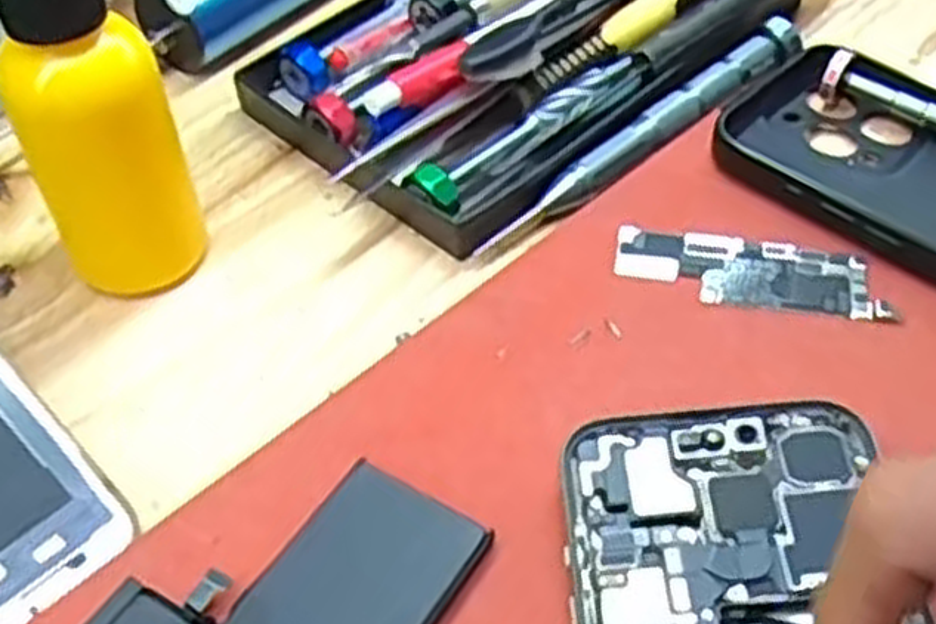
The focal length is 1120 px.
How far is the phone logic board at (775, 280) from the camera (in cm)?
29.8
